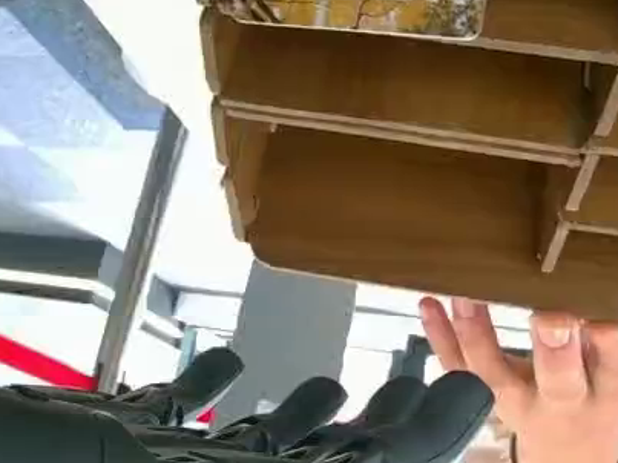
Answer this for the image: the spot at pixel 68,94 closer to the camera than the spot at pixel 332,0? Return a boolean.
Answer: false
Answer this for the image: the spot at pixel 310,37 closer to the camera than the spot at pixel 86,313? Return a boolean.
Answer: true
Answer this for the image: the spot at pixel 184,282 closer to the camera than the spot at pixel 595,197? Return a boolean.
Answer: false
What is the depth value of the spot at pixel 91,197 (m)?
Answer: 2.79 m
I'd like to know the distance between the spot at pixel 86,313 and the spot at pixel 310,37. [m]
Answer: 3.36 m
Based on this photo, what's the distance between the spot at pixel 68,94 and the spot at pixel 184,282 (m)?
Answer: 1.82 m
